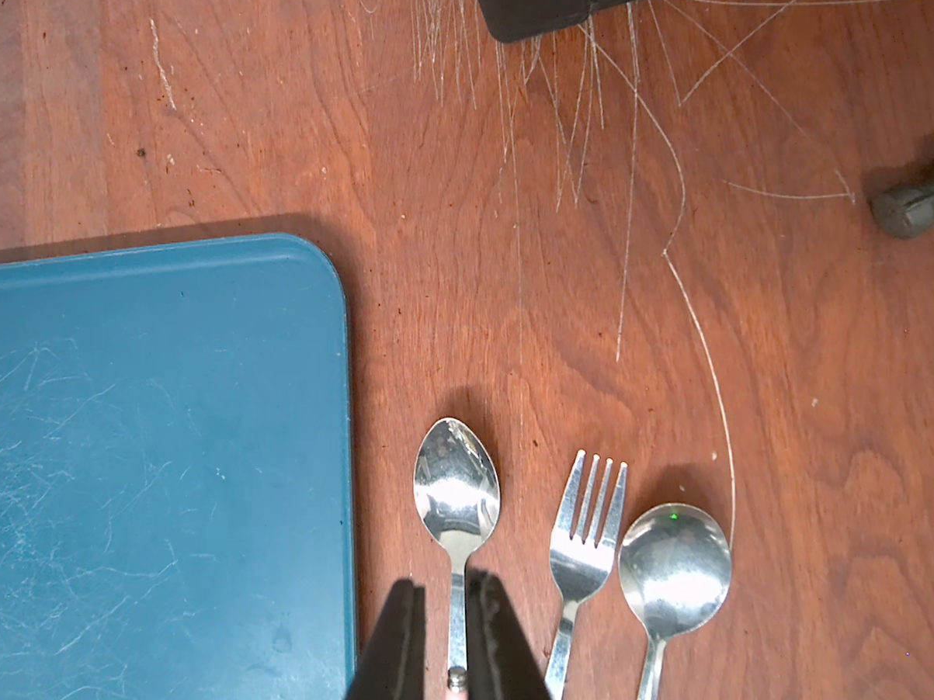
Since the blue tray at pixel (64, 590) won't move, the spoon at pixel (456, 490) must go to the left in the image to meet it.
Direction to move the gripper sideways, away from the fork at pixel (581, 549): left.
